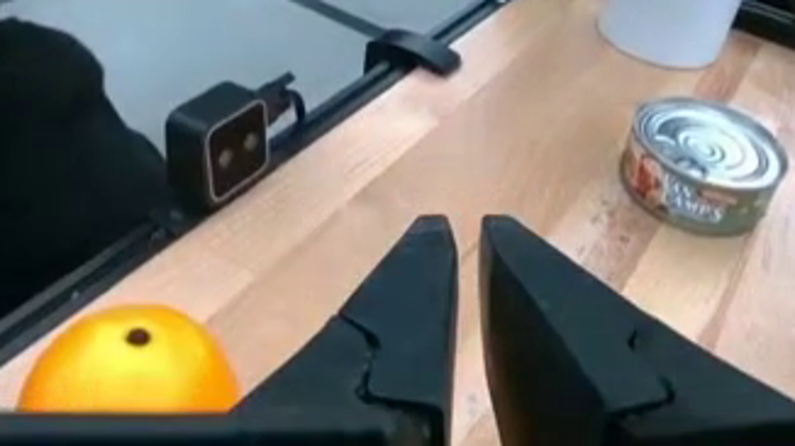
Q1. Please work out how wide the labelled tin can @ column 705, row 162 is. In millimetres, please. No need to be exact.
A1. 81 millimetres

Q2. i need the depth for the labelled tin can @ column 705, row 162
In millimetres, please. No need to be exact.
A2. 424 millimetres

